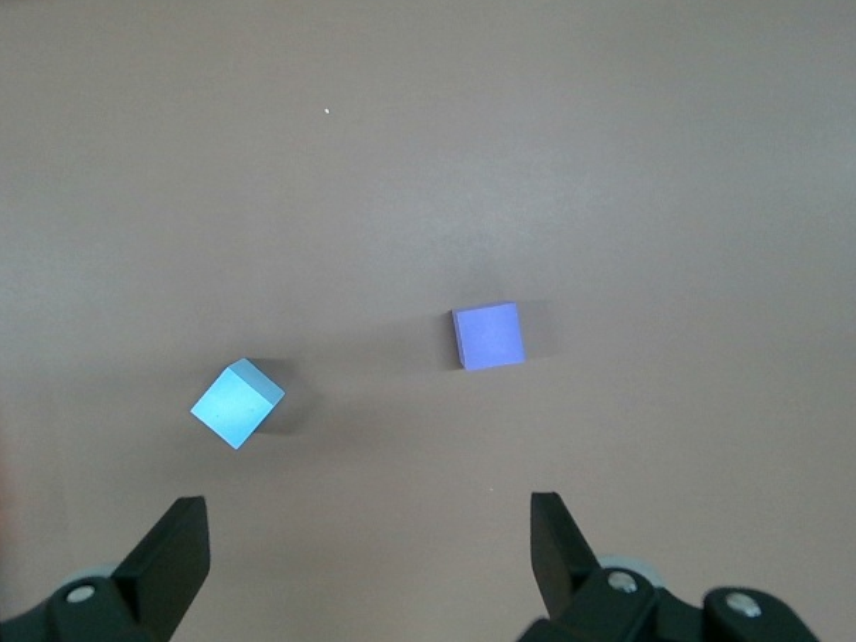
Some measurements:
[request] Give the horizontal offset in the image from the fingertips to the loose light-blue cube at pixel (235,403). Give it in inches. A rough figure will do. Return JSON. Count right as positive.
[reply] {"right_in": -6}
